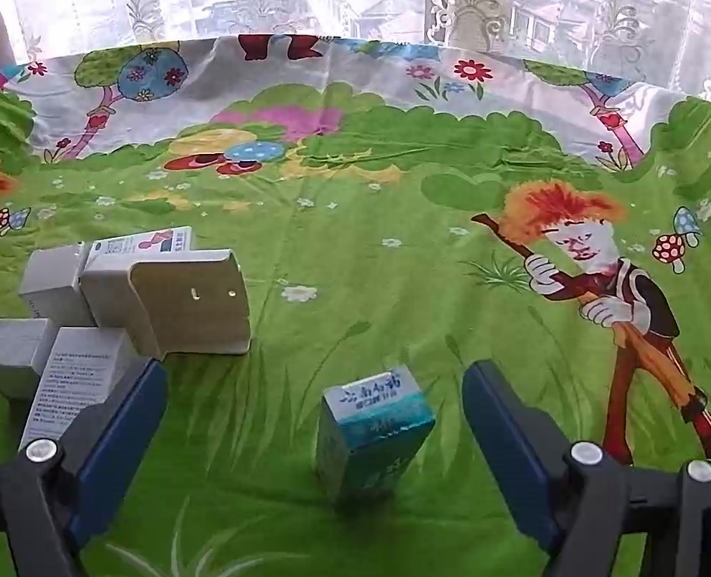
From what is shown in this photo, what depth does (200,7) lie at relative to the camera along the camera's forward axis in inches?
17.97

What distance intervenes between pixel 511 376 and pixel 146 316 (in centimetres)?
19.3

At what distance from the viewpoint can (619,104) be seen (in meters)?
0.411

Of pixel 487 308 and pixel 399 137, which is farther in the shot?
pixel 399 137

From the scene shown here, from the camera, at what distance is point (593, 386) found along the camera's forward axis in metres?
0.217

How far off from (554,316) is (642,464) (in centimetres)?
10.9

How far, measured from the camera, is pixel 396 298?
10.43 inches

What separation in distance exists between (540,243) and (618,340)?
9.7cm

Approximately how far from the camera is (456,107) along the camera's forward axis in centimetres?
42.4

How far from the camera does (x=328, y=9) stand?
1.572 ft

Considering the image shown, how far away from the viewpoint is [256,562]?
159 millimetres

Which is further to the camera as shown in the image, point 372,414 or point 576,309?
point 576,309

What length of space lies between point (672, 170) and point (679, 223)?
60 millimetres

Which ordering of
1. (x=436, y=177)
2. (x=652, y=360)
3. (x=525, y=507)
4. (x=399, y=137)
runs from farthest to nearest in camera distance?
(x=399, y=137) → (x=436, y=177) → (x=652, y=360) → (x=525, y=507)

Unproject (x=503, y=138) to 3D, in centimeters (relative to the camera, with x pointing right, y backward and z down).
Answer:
(14.6, -39.4, -14.2)

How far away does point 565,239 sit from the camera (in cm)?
30.5

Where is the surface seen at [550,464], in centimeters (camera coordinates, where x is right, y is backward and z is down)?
(3.8, -7.5, 3.5)

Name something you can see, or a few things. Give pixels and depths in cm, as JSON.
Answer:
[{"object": "small teal box", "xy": [370, 437], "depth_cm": 13.0}]
